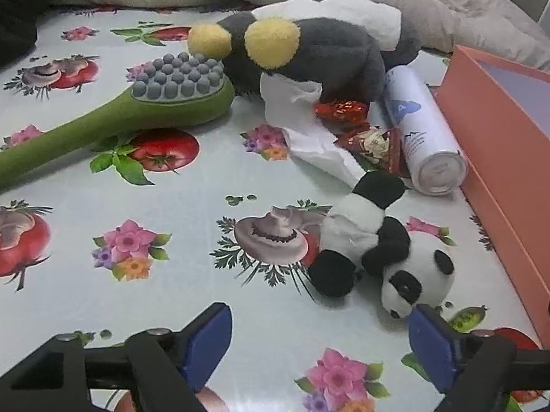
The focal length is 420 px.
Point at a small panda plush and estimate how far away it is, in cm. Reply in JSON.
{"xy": [423, 278], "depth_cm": 26.9}
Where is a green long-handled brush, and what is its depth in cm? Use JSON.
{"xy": [183, 89], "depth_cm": 36.9}
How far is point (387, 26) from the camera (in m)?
0.492
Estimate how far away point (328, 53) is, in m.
0.387
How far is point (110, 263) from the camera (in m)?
0.269
